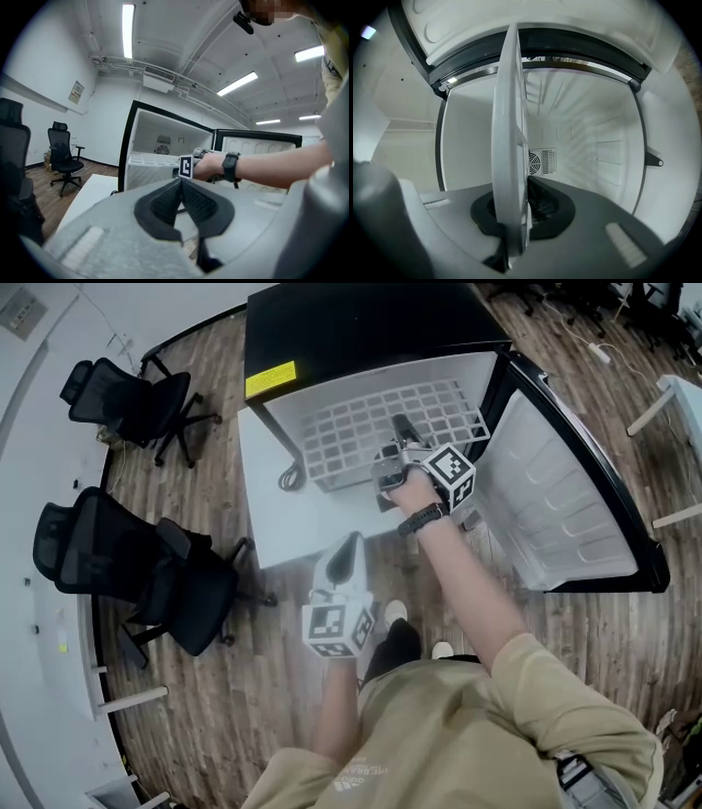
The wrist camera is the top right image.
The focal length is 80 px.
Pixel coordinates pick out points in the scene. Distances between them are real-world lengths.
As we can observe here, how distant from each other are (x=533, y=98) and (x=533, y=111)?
6.9cm

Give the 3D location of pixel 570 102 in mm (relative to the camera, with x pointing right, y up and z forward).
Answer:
(129, 103, 214)

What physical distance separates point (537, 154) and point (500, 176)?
0.877 feet

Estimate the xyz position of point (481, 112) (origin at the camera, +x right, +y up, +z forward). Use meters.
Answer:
(-0.143, 0.079, 0.238)

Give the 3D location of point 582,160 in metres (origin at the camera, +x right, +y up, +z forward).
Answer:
(0.230, -0.096, 0.294)

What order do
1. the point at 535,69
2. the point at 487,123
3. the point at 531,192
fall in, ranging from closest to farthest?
1. the point at 531,192
2. the point at 535,69
3. the point at 487,123

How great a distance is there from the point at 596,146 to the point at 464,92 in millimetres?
462

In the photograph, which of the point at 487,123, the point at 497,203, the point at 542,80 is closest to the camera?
the point at 497,203

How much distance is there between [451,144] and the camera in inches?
5.49

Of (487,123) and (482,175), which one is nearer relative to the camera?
(482,175)

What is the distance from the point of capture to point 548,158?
0.30m

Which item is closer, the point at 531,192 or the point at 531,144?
the point at 531,192

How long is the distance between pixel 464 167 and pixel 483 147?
9.7cm

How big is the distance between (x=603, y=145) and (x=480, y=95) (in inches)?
16.92

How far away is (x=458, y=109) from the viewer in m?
0.16

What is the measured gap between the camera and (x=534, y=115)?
0.29 metres

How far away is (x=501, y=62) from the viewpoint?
6.1cm

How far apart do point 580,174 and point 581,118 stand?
0.773 ft

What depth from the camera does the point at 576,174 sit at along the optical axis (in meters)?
0.29

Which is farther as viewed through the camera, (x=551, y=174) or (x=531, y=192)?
(x=551, y=174)

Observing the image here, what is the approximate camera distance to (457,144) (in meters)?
0.16

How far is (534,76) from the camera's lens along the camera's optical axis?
0.13 metres

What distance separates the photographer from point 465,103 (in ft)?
0.57
